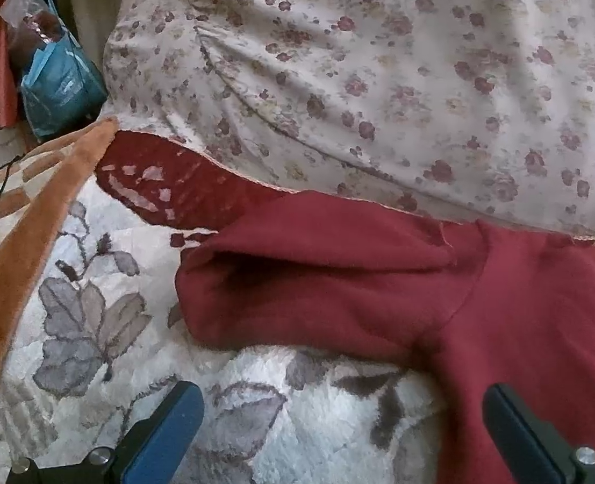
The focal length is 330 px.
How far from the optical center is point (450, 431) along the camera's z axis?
0.406 feet

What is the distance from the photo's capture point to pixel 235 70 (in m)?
0.418

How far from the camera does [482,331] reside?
5.90 inches

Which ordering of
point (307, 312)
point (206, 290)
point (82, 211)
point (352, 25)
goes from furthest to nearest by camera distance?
point (352, 25) > point (82, 211) > point (206, 290) > point (307, 312)

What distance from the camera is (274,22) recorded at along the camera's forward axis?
1.322 feet

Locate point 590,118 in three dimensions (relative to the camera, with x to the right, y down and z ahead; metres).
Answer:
(0.330, -0.165, 0.253)

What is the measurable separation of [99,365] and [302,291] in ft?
0.564

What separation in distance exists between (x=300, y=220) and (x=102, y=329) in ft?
0.650

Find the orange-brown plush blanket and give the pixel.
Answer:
[20, 271]

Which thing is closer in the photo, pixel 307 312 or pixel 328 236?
pixel 307 312

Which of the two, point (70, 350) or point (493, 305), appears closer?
point (493, 305)

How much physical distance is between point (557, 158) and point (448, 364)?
0.977ft

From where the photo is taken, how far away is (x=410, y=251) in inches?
8.79

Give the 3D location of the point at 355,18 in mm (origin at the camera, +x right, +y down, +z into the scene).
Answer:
(63, -301, 364)

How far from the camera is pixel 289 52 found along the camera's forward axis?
1.315ft

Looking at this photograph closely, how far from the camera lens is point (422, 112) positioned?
0.335 m

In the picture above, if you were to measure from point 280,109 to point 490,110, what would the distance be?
249 mm

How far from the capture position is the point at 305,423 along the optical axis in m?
0.148
